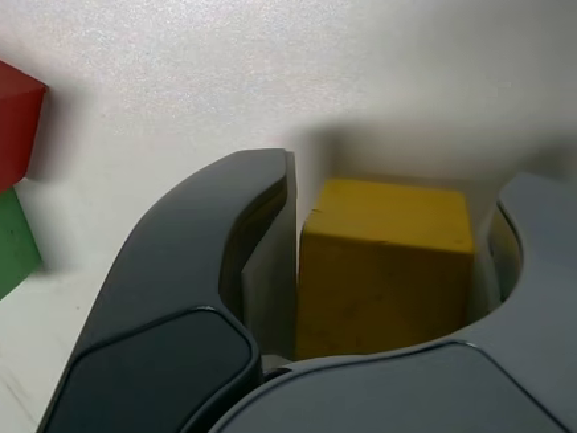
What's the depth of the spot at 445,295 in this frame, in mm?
116 millimetres
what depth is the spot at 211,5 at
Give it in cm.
15.6 centimetres
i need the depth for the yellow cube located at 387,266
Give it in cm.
11.7 centimetres
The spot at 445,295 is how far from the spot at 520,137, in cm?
6.8 centimetres
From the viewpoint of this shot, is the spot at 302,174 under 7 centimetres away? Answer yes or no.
no
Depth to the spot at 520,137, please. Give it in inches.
6.2 inches
